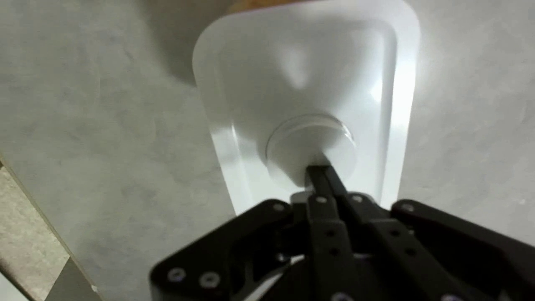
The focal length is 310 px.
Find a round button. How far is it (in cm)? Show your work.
Pixel: (311, 141)
Endpoints: (266, 157), (354, 142)
Span in pixels = sqrt((354 - 266)^2 + (157 - 142)^2) = 89 px
True span ≈ 4.8 cm
Distance = focal length * true span / span in pixels = 310 * 4.8 / 89 = 16.7 cm
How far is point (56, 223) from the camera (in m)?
0.467
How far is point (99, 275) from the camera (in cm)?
55.3
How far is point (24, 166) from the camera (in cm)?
39.8
